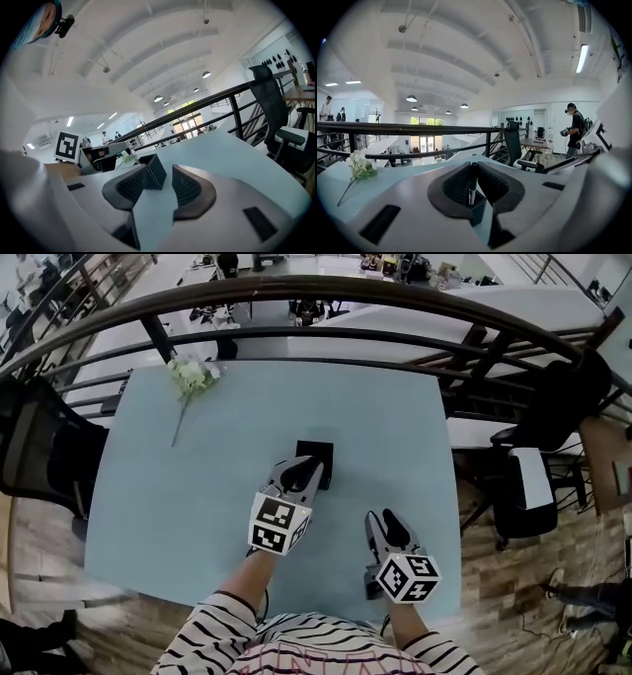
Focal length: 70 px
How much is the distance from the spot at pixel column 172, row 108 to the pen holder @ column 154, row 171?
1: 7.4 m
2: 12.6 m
1

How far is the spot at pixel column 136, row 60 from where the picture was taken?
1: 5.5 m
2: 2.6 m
2

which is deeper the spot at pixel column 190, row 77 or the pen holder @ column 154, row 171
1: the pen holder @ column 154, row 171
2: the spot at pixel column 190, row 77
2

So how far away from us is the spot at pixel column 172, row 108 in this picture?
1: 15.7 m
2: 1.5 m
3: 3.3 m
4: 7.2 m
4

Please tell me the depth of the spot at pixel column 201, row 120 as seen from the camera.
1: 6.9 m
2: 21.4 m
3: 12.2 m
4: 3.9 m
1

